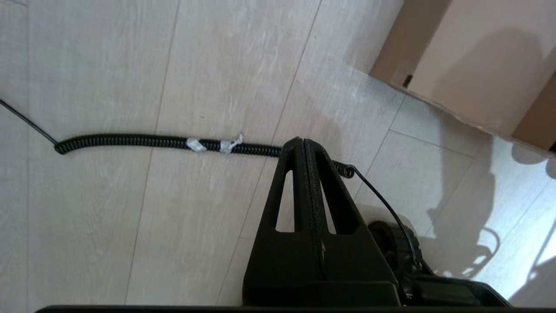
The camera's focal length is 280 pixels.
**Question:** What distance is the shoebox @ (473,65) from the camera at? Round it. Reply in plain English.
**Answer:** Along the camera's viewing axis, the shoebox @ (473,65) is 48 centimeters out.

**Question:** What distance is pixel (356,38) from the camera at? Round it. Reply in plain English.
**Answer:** Along the camera's viewing axis, pixel (356,38) is 46 centimeters out.

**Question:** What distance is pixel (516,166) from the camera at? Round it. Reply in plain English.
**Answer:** Along the camera's viewing axis, pixel (516,166) is 57 centimeters out.

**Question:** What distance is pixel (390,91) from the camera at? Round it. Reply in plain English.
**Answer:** Along the camera's viewing axis, pixel (390,91) is 50 centimeters out.

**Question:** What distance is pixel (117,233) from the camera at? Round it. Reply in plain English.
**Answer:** Along the camera's viewing axis, pixel (117,233) is 58 centimeters out.

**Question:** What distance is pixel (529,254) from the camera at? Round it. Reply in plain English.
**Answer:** Along the camera's viewing axis, pixel (529,254) is 67 centimeters out.

